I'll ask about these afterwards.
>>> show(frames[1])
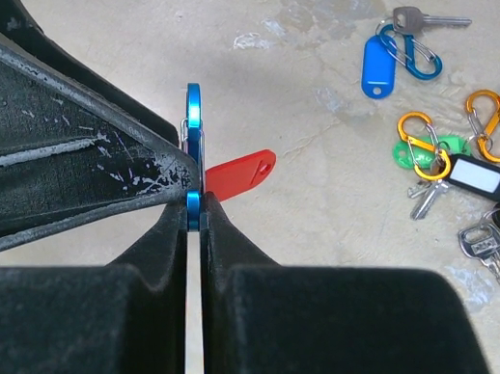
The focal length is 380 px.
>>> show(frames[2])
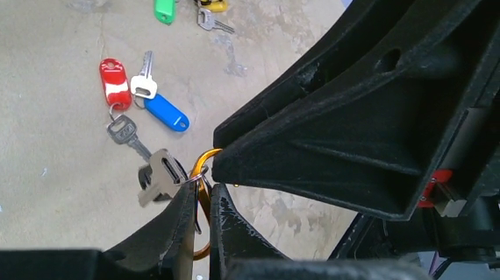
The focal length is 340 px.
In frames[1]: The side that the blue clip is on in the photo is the right.
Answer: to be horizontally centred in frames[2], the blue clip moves right.
